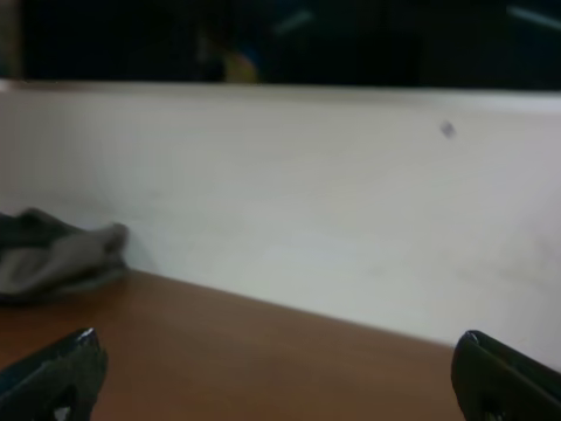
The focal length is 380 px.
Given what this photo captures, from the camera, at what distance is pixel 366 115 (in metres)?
0.59

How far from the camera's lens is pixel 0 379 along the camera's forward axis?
0.213 ft

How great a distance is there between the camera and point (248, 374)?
489 mm

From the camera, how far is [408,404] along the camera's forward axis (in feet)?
1.50

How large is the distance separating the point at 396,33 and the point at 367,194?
26.5cm

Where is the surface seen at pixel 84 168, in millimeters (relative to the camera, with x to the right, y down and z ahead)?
(-430, -91, 826)

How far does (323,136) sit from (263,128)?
0.351 ft

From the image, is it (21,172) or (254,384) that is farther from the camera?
(21,172)

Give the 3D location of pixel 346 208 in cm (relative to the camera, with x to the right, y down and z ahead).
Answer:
(10.9, -0.3, 63.0)

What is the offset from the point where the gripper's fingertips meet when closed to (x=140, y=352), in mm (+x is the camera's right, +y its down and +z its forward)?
(-190, 160, 421)

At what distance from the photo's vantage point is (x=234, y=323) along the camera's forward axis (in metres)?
0.62

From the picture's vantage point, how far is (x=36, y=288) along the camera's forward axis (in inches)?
23.35

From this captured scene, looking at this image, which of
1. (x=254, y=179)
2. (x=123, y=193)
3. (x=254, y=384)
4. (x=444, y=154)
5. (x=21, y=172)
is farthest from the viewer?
(x=21, y=172)

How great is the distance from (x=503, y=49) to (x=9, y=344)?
32.21 inches

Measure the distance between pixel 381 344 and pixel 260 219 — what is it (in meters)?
0.29

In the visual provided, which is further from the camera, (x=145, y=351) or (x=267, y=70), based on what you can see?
(x=267, y=70)

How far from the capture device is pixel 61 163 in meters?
0.85

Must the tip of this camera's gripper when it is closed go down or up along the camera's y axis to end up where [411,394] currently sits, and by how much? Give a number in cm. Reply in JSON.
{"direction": "down", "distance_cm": 19.7}

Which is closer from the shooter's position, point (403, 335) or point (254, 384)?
point (254, 384)

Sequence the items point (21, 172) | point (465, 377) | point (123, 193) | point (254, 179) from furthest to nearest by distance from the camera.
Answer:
point (21, 172), point (123, 193), point (254, 179), point (465, 377)

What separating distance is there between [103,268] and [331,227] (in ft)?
1.45

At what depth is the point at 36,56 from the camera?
0.88m

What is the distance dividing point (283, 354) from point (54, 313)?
371mm

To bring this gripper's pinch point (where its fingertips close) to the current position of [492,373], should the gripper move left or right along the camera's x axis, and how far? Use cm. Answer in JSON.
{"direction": "right", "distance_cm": 4.5}

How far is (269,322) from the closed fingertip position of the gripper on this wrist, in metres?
0.56

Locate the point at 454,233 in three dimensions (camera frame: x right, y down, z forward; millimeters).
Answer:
(264, 34, 577)

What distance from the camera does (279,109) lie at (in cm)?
64.1
